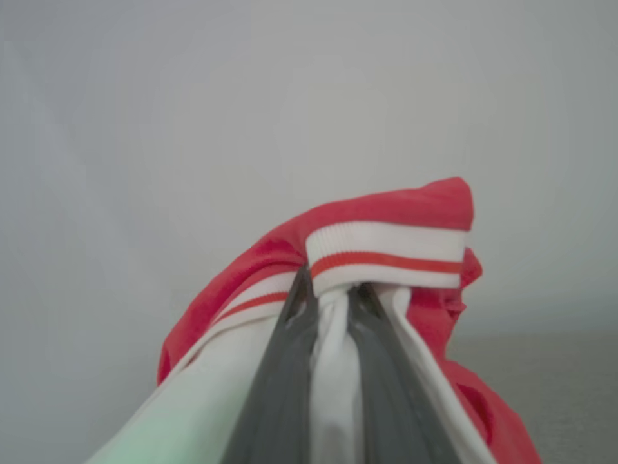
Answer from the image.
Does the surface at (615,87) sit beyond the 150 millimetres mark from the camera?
Yes.
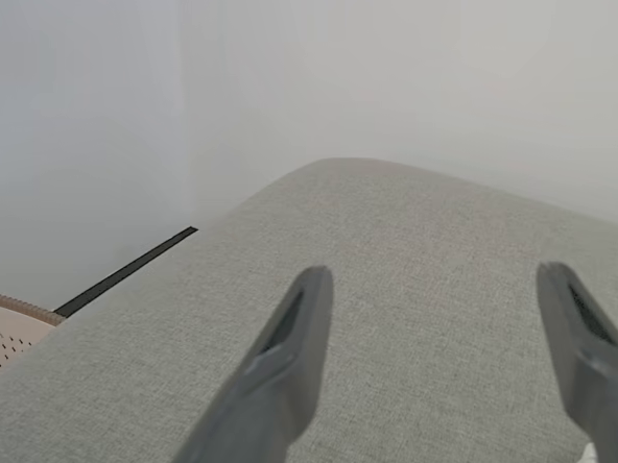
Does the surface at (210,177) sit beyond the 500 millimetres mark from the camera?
Yes.
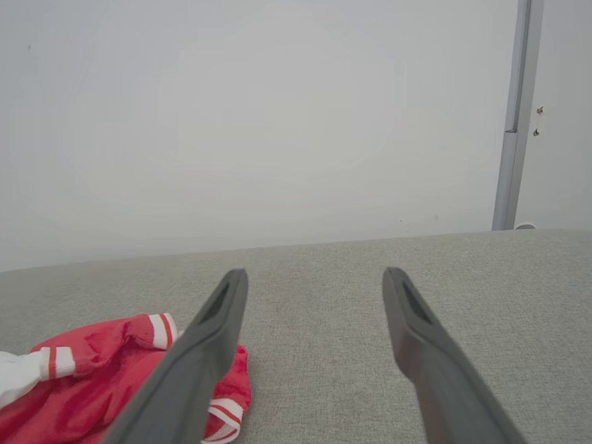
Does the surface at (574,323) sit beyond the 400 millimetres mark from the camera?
No.
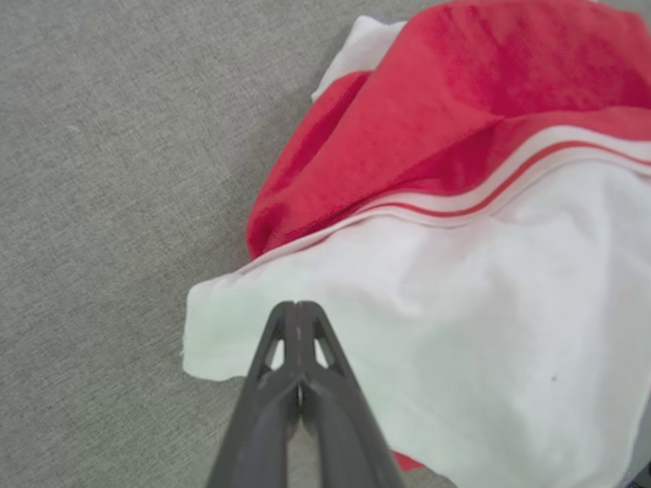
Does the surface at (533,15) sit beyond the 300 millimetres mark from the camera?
No.
